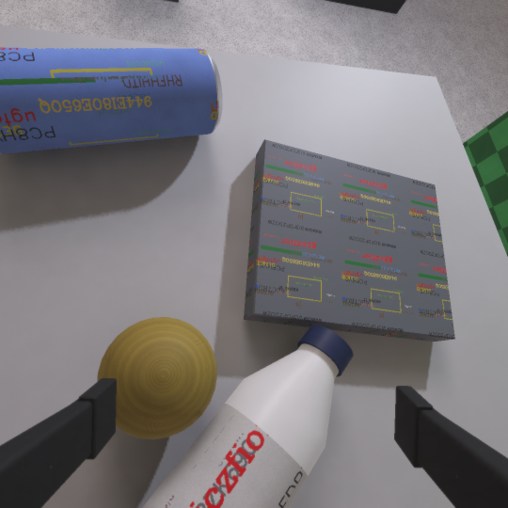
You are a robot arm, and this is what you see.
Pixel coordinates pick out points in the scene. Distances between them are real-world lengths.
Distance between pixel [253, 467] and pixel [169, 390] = 4.9 cm
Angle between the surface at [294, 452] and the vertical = 77°
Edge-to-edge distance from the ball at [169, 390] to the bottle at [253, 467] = 0.7 cm
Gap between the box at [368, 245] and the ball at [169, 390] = 3.3 cm
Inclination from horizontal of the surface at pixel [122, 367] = 37°
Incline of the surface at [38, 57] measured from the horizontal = 11°
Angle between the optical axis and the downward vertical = 26°
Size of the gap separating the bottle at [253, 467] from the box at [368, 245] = 0.4 cm
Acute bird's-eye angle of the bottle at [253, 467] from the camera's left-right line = 49°
